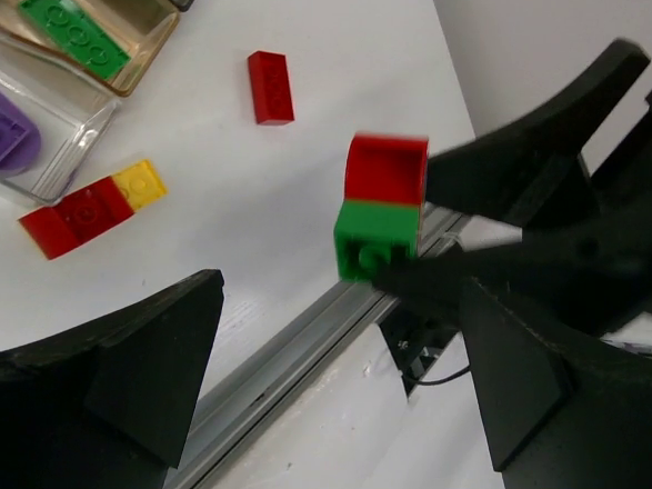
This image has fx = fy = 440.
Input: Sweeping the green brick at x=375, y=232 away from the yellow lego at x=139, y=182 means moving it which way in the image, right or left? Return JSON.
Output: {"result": "right"}
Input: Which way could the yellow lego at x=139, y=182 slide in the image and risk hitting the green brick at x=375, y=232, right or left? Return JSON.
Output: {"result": "right"}
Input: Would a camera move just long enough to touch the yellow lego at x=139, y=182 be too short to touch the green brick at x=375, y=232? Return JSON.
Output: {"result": "no"}
